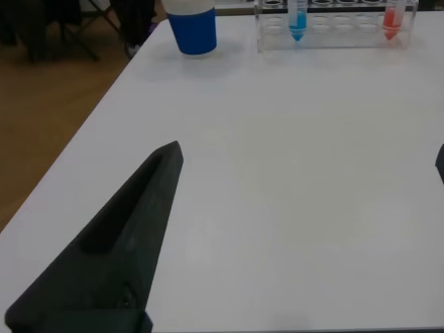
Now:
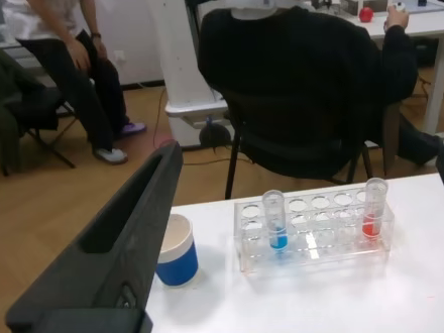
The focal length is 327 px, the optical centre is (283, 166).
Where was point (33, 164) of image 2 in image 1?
[59, 55]
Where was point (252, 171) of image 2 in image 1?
hidden
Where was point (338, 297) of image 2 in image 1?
[350, 71]
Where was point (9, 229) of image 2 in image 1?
[37, 106]
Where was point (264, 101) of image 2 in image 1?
out of view
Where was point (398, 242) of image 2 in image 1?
[416, 46]
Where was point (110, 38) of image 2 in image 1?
out of view
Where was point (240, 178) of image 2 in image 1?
hidden
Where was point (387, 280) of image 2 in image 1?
[402, 65]
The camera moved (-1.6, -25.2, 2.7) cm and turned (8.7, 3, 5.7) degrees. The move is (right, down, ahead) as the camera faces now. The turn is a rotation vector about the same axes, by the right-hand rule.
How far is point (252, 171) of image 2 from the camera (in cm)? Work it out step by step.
Match in image 1: hidden, so can't triangulate
Estimated depth ≈ 195.1 cm
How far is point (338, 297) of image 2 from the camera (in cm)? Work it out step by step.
Match in image 1: (350, 71)
Lens distortion: small
With the camera's turn undone = (350, 71) rotated by (-8.7, -3, -5.7) degrees = (324, 118)
Disparity in y = 118 − 297 = -179 px
Pixels from centre = 118 − 166 = -48 px
Depth = (focal length × move down − pixels from centre × move ahead) ÷ disparity = (327 × (-25.2) − (-48) × 2.7) ÷ (-179) = (-8240.4 − (-129.6)) ÷ (-179) = -8110.8 ÷ (-179) = 45.3 cm
